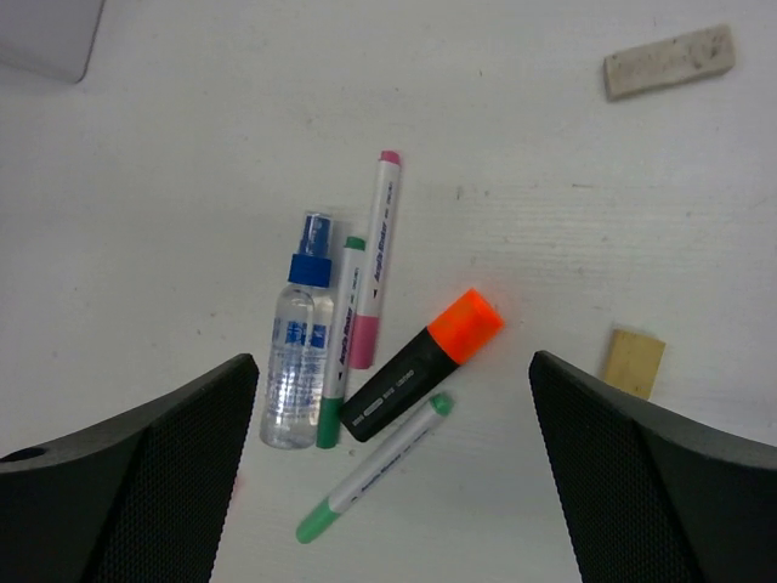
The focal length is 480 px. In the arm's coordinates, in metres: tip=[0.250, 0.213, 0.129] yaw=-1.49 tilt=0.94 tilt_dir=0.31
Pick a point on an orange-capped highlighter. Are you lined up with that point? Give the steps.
Orange-capped highlighter: pixel (470, 322)
Going straight down, the gripper lands at: (452, 338)
Offset right in the image ≈ 0.010 m
Offset up in the image ≈ 0.008 m
Image right, in the arm's axes = (cos(yaw), sin(yaw)) = (cos(-1.49), sin(-1.49)) = (0.081, -0.997)
Image up, in the arm's axes = (-sin(yaw), cos(yaw)) = (0.997, 0.081)
Move = offset right × image right + offset up × image up = 0.010 × (0.081, -0.997) + 0.008 × (0.997, 0.081) = (0.009, -0.009) m
Target = tip + move = (0.250, 0.213) + (0.009, -0.009) = (0.259, 0.204) m
Distance to move = √(0.009² + (-0.009)²) = 0.013 m
Lined up (within 0.02 m)? 0.013 < 0.02, so yes
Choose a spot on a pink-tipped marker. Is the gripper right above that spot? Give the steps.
Pink-tipped marker: pixel (386, 181)
Going straight down, the gripper lands at: (452, 338)
Offset right in the image ≈ -0.037 m
Offset up in the image ≈ 0.085 m
Image right, in the arm's axes = (cos(yaw), sin(yaw)) = (cos(-1.49), sin(-1.49)) = (0.081, -0.997)
Image up, in the arm's axes = (-sin(yaw), cos(yaw)) = (0.997, 0.081)
Move = offset right × image right + offset up × image up = -0.037 × (0.081, -0.997) + 0.085 × (0.997, 0.081) = (0.082, 0.044) m
Target = tip + move = (0.250, 0.213) + (0.082, 0.044) = (0.332, 0.257) m
Distance to move = √(0.082² + 0.044²) = 0.093 m
Lined up (within 0.02 m)? 0.093 ≥ 0.02, so no
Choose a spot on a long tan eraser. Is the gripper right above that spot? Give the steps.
Long tan eraser: pixel (702, 54)
Going straight down, the gripper lands at: (452, 338)
Offset right in the image ≈ 0.117 m
Offset up in the image ≈ 0.134 m
Image right, in the arm's axes = (cos(yaw), sin(yaw)) = (cos(-1.49), sin(-1.49)) = (0.081, -0.997)
Image up, in the arm's axes = (-sin(yaw), cos(yaw)) = (0.997, 0.081)
Move = offset right × image right + offset up × image up = 0.117 × (0.081, -0.997) + 0.134 × (0.997, 0.081) = (0.143, -0.106) m
Target = tip + move = (0.250, 0.213) + (0.143, -0.106) = (0.393, 0.107) m
Distance to move = √(0.143² + (-0.106)²) = 0.178 m
Lined up (within 0.02 m)? 0.178 ≥ 0.02, so no
